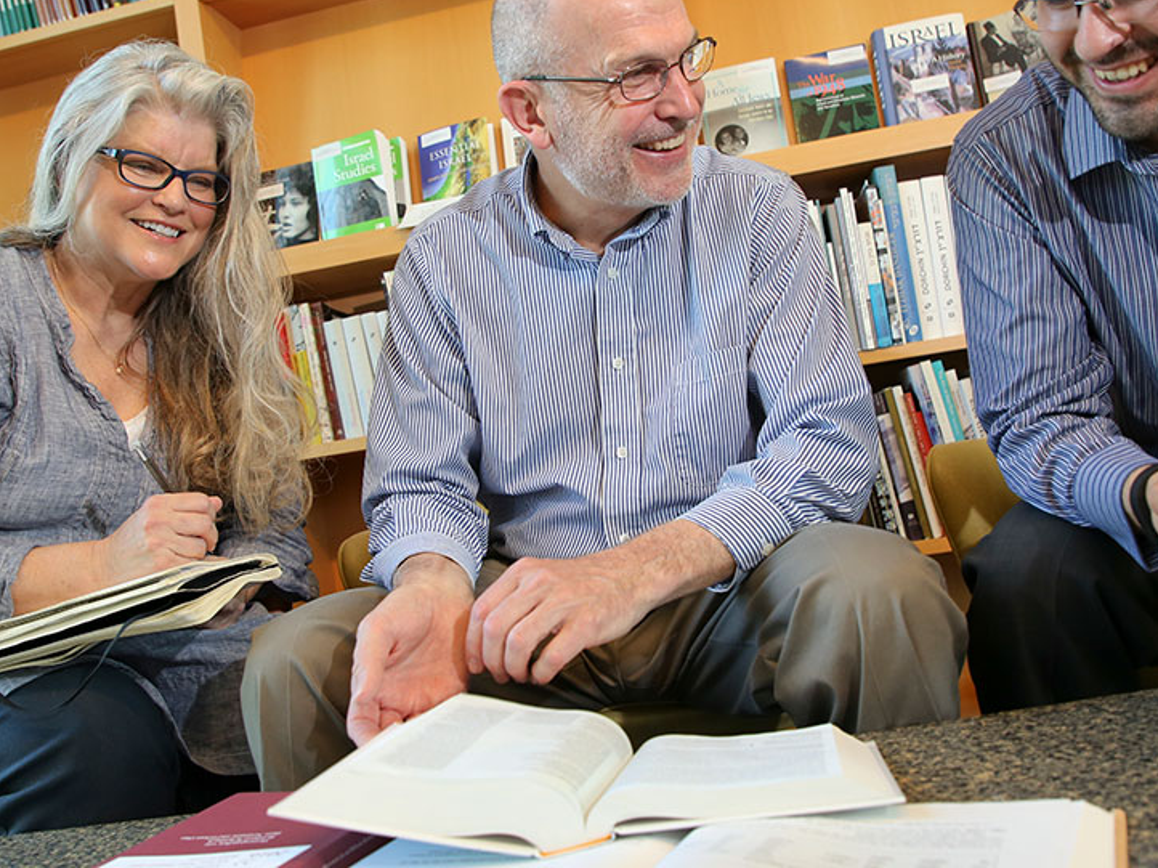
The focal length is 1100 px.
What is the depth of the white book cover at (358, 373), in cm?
219.1
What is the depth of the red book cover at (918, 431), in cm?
202.9
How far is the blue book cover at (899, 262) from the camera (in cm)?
203.1
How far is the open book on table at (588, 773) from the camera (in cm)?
69.3
